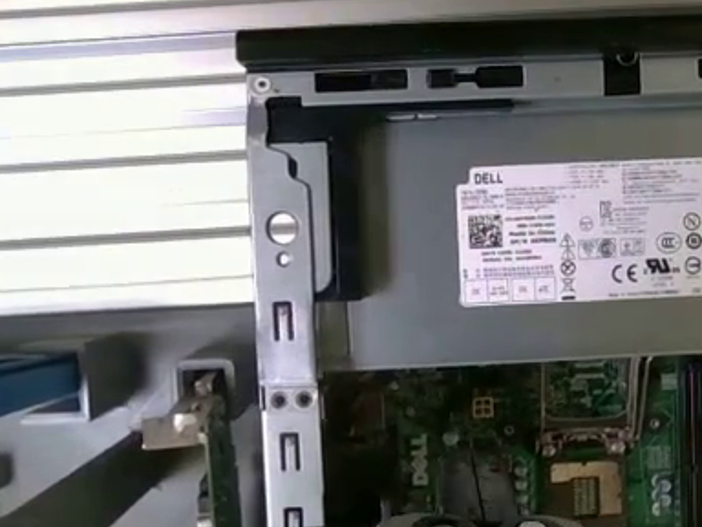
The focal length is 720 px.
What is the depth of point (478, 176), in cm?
22.1
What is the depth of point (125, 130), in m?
0.37
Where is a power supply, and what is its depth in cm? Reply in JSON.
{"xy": [549, 236], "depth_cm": 22.3}
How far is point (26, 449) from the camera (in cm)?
37.2
